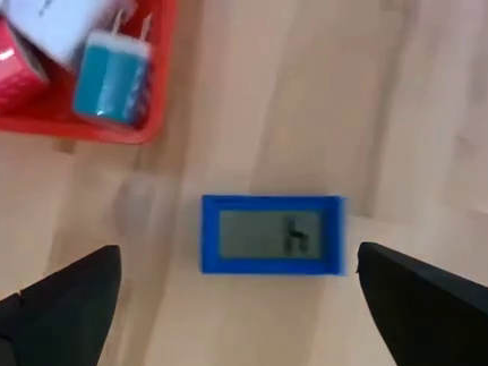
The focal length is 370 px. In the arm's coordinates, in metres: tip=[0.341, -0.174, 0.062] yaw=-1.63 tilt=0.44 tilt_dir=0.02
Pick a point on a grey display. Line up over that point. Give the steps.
Grey display: at (272, 233)
Where the gripper would land: (241, 252)
Gap right in the image ≈ 0.014 m
Gap up in the image ≈ 0.008 m
Image right, in the arm's axes = (cos(yaw), sin(yaw)) = (cos(-1.63), sin(-1.63)) = (-0.059, -0.998)
Image up, in the arm's axes = (-sin(yaw), cos(yaw)) = (0.998, -0.059)
Move = gap right × image right + gap up × image up = 0.014 × (-0.059, -0.998) + 0.008 × (0.998, -0.059) = (0.007, -0.014) m
Goal = tip + move = (0.341, -0.174) + (0.007, -0.014) = (0.348, -0.188) m
Length of the move = √(0.007² + (-0.014)²) = 0.016 m
Lined up to begin with (within 0.02 m)? 0.016 < 0.02, so yes
